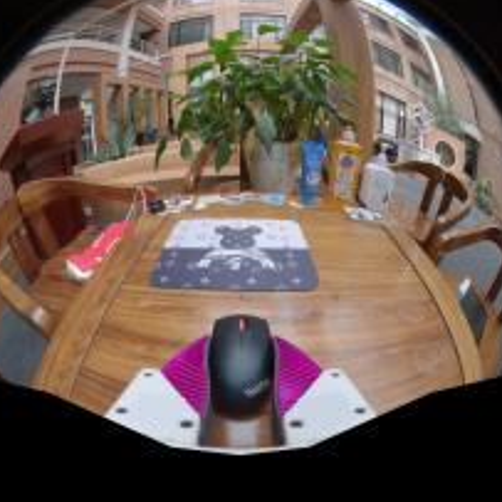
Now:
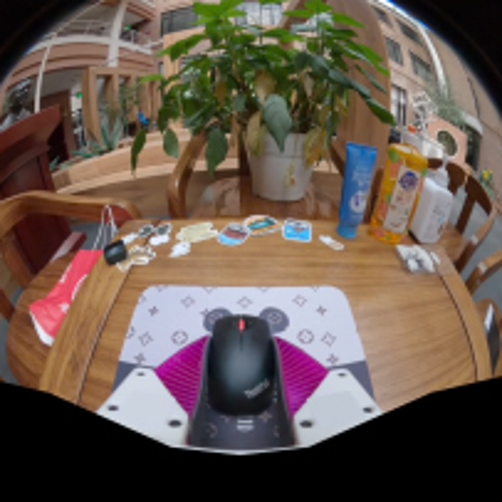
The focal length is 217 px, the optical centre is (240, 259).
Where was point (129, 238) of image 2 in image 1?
[165, 202]
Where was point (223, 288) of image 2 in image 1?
[226, 219]
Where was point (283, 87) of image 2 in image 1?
[274, 106]
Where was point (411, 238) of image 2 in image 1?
[359, 204]
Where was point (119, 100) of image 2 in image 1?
[129, 109]
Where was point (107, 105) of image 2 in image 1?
[117, 114]
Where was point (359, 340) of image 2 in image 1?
[305, 241]
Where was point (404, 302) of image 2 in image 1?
[342, 232]
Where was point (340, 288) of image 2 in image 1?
[296, 222]
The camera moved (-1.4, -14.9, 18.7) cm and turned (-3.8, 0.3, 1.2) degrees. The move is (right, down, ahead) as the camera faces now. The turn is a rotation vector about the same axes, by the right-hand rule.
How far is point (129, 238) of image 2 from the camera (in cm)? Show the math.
Same point in image 1: (165, 202)
Lens distortion: too large to triangulate
Estimated depth ~ 35.1 cm
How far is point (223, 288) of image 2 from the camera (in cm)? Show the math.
Same point in image 1: (226, 219)
Lens distortion: small
With the camera's turn undone = (226, 219) rotated by (3.8, -0.3, -1.2) degrees = (224, 204)
Disparity in y = 204 - 288 = -84 px
Pixels from centre = 204 - 259 = -55 px
Depth = (focal length * move down - pixels from centre * move ahead) / disparity = (217 * (-14.9) - (-55) * 18.7) / (-84) = (-3233.3 - (-1028.5)) / (-84) = -2204.8 / (-84) = 26.2 cm
